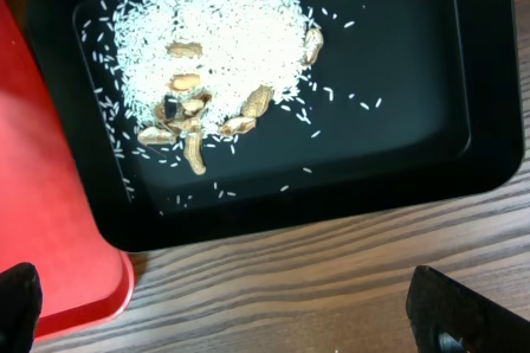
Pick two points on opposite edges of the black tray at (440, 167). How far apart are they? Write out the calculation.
Real span ≈ 27.4 cm
Edge pixels: (56, 109), (512, 31)
Span in the image = √((512 − 56)² + (109 − 31)²) = 463 px
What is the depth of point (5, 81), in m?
0.290
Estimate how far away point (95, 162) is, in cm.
27.2
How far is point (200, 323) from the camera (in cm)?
32.1
